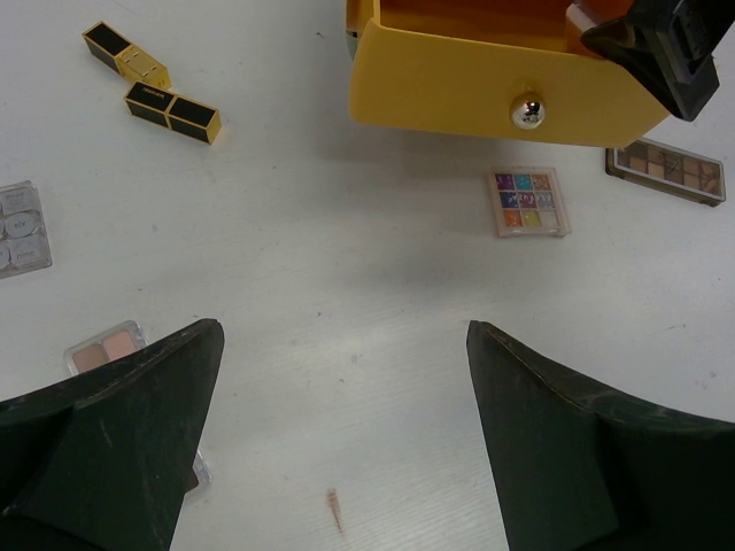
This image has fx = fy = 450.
What's the biggest dimension of the brown eyeshadow palette located at (649,163)? In inches, please. -> Around 5.2in.
Estimate depth: the brown eyeshadow palette located at (649,163). In inches, please. -> Around 18.4in.
Estimate the camera's range to the pink palette located at (524,194). In inches, please. -> Around 16.9in.
Judging from the image, how far is the brown eyeshadow palette located at (649,163) from the pink palette located at (524,194)? In inches, please. -> Around 6.1in.
